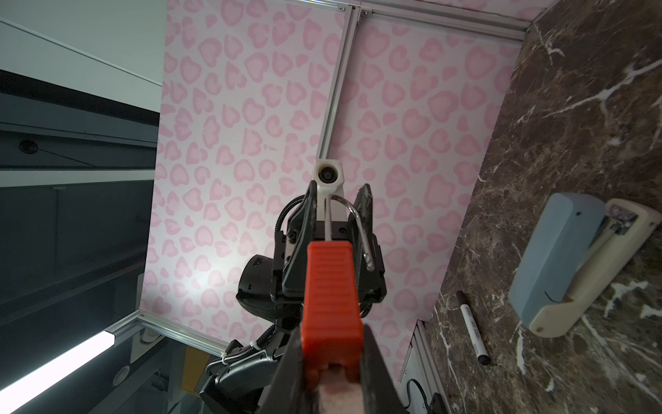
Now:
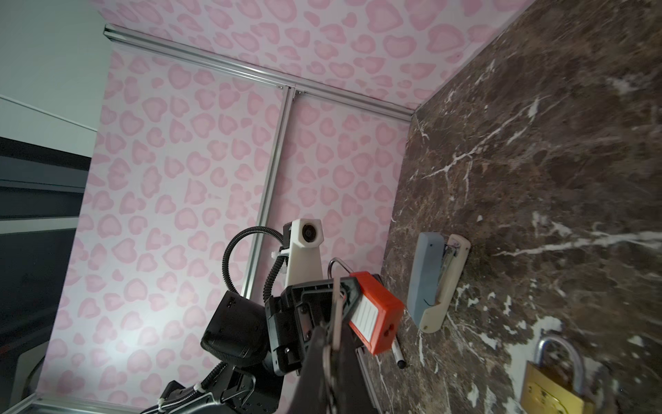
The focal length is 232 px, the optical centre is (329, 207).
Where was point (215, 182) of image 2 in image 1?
[270, 131]
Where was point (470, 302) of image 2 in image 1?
[646, 312]
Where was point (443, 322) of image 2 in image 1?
[573, 327]
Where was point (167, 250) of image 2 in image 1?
[228, 201]
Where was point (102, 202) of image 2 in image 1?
[172, 152]
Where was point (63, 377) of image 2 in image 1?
[157, 301]
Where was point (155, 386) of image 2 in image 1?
[223, 321]
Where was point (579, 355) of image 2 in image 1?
out of view
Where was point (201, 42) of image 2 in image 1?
out of view
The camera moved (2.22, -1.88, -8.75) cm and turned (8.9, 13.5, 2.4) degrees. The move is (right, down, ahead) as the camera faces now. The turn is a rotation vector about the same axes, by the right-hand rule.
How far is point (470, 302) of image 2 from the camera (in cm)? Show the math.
In image 1: (646, 312)
Lens distortion: small, but non-square pixels can throw off triangulation
Depth ≈ 32.6 cm
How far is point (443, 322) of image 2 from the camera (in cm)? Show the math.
In image 1: (573, 327)
Lens distortion: small, but non-square pixels can throw off triangulation
Depth ≈ 37.3 cm
